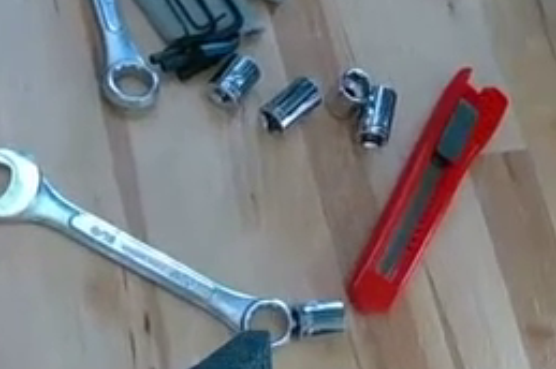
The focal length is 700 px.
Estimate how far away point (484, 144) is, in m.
0.364
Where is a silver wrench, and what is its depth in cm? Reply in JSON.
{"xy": [132, 249], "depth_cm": 28.0}
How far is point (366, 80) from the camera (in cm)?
33.6
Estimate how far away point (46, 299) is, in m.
0.265
